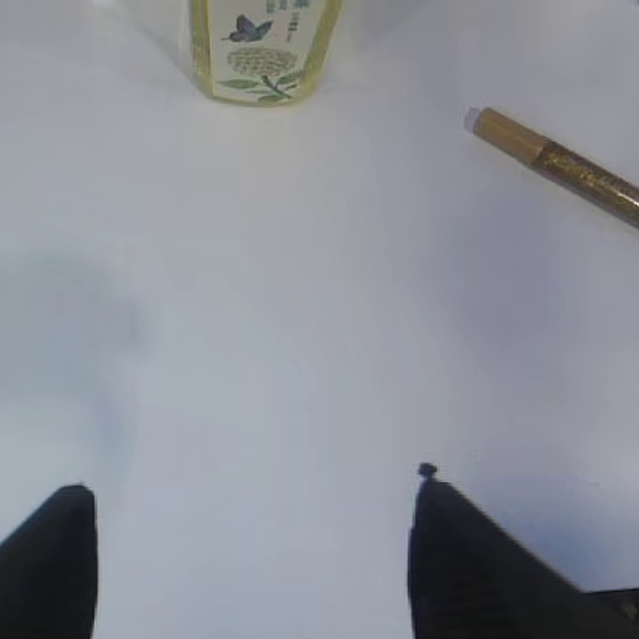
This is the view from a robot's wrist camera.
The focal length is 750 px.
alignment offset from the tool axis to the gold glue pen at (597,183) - right by 16 cm and up by 2 cm
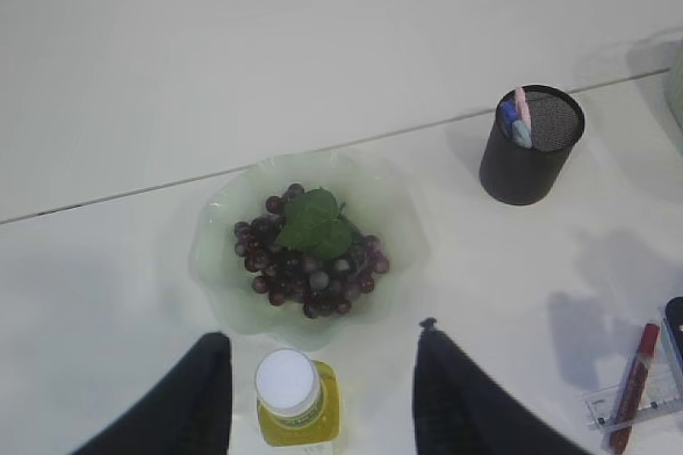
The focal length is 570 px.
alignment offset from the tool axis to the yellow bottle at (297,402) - left by 1 cm and down by 16 cm
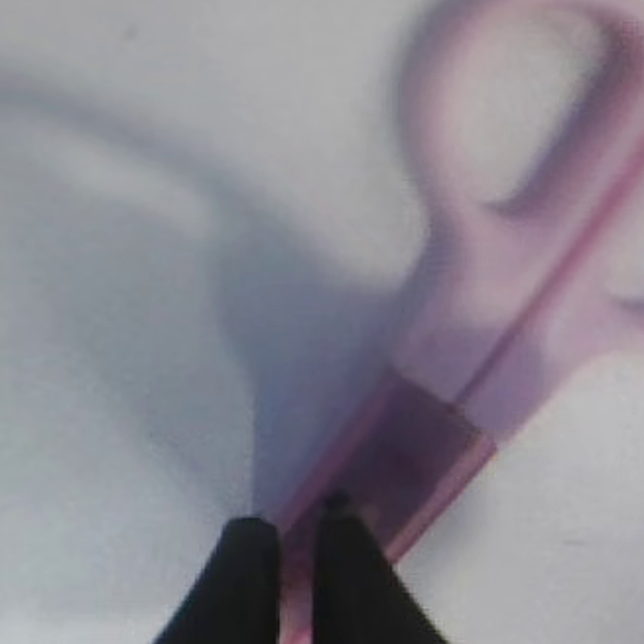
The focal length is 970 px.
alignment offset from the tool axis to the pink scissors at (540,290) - right by 3 cm and up by 3 cm
